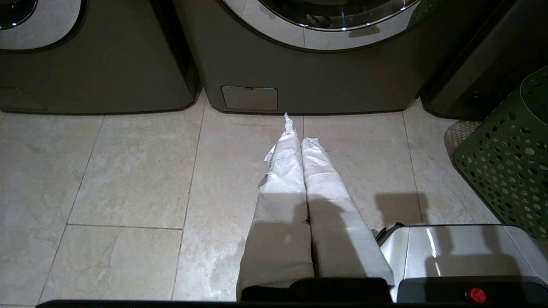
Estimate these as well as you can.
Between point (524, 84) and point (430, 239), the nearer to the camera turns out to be point (430, 239).
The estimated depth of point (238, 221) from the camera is 0.78 metres.
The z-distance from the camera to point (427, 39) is 0.64 metres.
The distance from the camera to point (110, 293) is 0.71 metres.
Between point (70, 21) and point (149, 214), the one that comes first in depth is point (70, 21).
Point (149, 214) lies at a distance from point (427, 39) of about 0.84 metres.
